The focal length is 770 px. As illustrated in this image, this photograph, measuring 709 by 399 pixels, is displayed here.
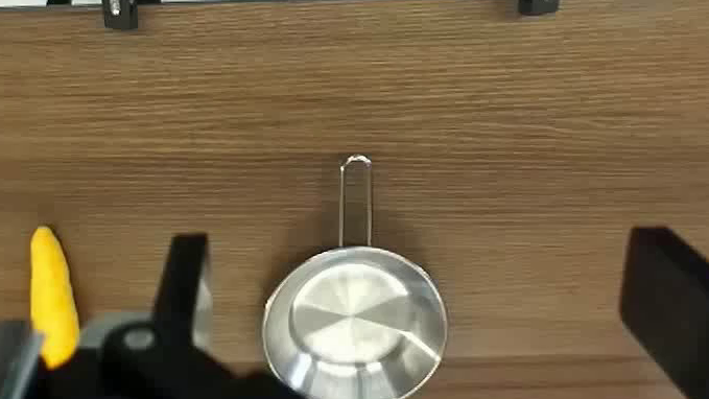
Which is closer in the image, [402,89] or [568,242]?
[402,89]

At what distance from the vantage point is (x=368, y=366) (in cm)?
59.4

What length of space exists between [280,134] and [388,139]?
0.077 meters

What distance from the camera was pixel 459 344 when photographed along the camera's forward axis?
610mm

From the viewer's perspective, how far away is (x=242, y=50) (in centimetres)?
51.2

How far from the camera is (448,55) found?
0.524 m

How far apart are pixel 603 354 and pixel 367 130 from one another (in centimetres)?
26.4

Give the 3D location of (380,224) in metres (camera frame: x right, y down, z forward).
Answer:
(0.018, 0.018, 0.567)

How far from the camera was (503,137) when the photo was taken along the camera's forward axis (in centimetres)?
54.9

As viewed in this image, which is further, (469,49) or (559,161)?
(559,161)

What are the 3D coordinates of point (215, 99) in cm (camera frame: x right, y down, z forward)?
(-9.7, -6.9, 52.3)

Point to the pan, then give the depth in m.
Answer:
(353,327), 0.581 m

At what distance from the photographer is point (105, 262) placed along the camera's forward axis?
0.563 metres

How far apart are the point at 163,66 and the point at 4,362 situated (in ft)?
1.427

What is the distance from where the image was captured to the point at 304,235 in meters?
0.566

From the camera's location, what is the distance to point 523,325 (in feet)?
1.994

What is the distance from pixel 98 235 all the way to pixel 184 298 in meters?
0.456

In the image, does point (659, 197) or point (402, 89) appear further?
point (659, 197)
